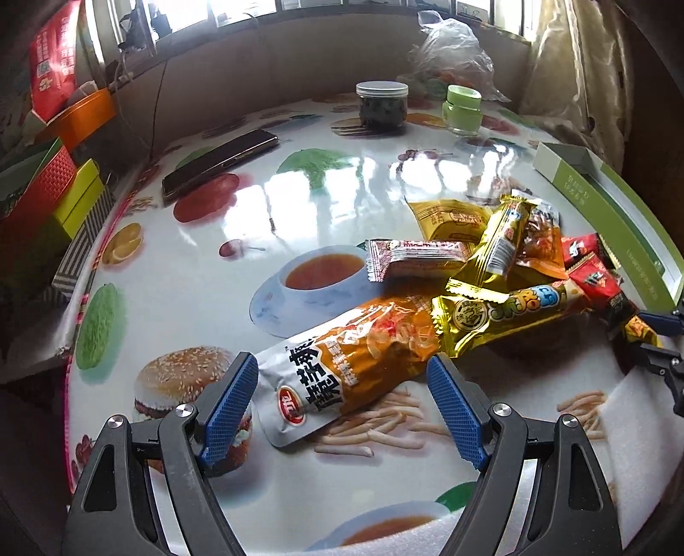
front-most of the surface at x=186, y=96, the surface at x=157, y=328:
The surface at x=157, y=328
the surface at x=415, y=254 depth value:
14.7 cm
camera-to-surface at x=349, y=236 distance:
18.7 cm
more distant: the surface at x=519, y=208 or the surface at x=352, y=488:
The surface at x=519, y=208
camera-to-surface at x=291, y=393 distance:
12.2 cm
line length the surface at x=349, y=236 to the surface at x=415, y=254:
5.7 cm
